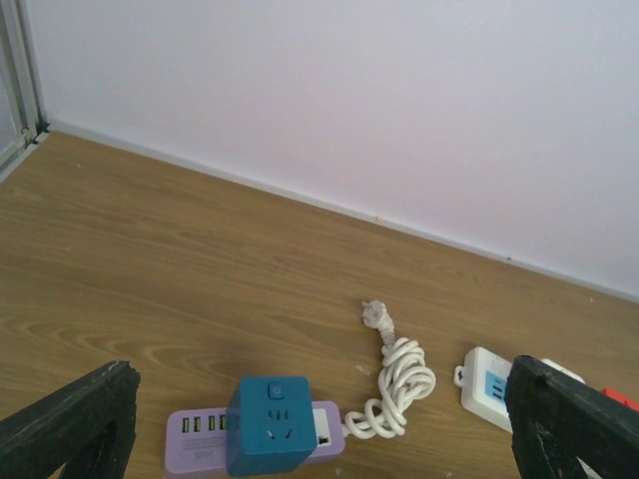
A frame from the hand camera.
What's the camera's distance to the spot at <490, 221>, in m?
Around 0.662 m.
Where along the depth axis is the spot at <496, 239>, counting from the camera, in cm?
Around 69.3 cm.
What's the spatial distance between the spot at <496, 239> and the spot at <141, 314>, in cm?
Around 58.3 cm.
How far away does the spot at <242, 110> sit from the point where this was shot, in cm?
Around 53.8 cm.
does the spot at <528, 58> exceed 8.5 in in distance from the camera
Yes.
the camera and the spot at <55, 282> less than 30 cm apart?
No.
